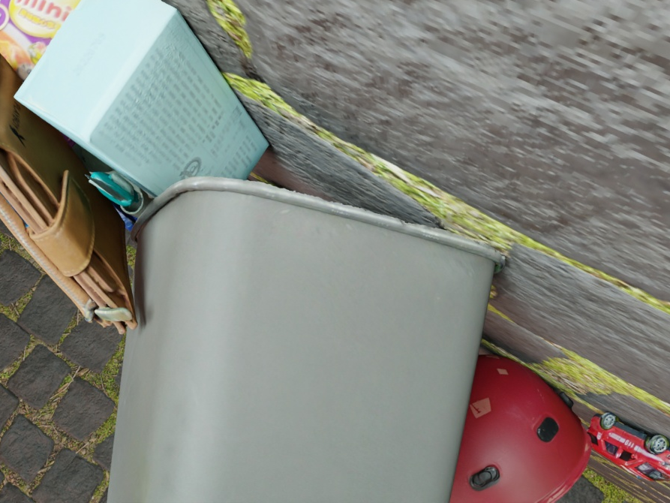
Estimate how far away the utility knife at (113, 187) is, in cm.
36.1
